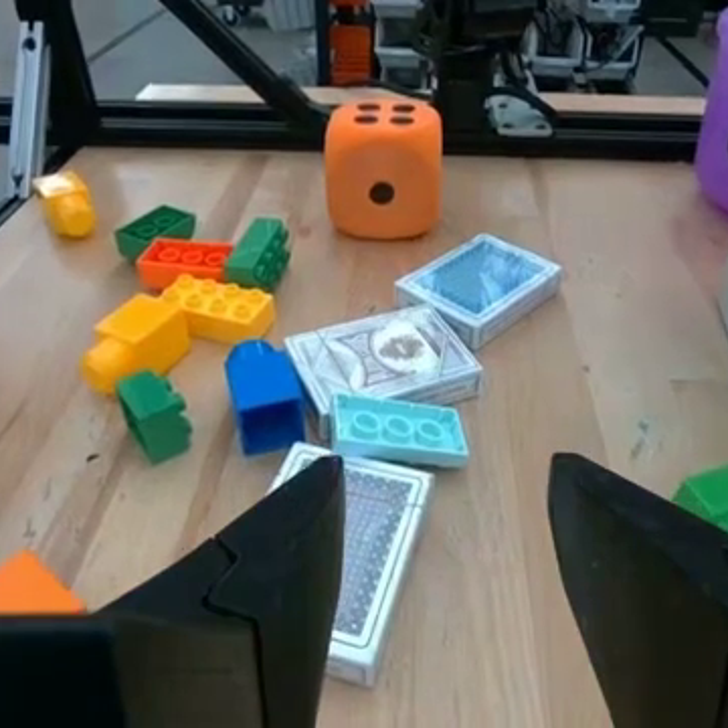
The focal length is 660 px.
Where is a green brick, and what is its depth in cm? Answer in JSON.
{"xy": [160, 427], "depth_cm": 30.7}
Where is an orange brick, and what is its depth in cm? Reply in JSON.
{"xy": [21, 589], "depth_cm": 23.1}
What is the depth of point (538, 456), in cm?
32.2
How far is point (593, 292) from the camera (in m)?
0.43
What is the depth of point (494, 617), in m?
0.26
